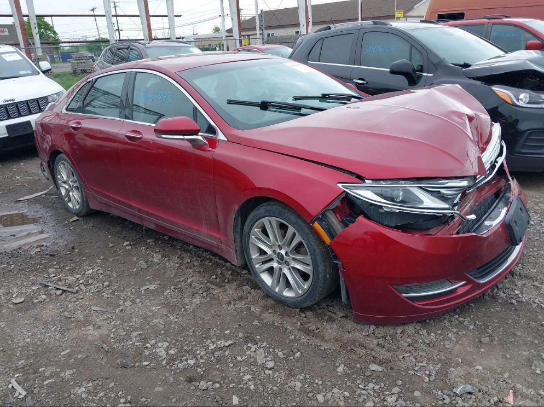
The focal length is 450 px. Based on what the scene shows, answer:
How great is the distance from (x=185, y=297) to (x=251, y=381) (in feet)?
3.50

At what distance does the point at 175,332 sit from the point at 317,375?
1.00 metres

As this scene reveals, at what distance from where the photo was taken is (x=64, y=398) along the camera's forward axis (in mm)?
2470

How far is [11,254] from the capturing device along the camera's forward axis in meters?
4.31

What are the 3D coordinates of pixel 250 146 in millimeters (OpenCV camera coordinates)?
(-143, -378, 2998)

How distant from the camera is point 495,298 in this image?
297 cm

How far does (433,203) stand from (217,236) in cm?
161

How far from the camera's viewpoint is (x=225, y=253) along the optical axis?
3384 millimetres

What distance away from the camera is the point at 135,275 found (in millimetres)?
3754

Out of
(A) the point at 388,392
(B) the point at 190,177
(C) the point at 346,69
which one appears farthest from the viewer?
(C) the point at 346,69

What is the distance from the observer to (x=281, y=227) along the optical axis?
115 inches

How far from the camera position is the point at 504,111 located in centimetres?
487

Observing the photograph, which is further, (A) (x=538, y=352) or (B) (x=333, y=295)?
(B) (x=333, y=295)

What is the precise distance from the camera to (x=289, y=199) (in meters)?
2.70

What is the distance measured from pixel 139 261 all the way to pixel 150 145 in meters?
1.05

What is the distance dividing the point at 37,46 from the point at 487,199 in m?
21.8

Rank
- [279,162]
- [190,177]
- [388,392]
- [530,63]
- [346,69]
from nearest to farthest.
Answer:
[388,392], [279,162], [190,177], [530,63], [346,69]

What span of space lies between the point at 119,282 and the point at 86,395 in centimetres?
129

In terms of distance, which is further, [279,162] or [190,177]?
[190,177]

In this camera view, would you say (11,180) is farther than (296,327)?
Yes

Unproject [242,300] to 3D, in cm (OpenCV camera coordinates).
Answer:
(-21, 69, 324)

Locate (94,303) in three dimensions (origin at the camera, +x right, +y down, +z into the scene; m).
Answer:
(-1.32, 0.74, 3.39)

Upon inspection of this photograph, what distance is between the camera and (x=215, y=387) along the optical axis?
2456 mm
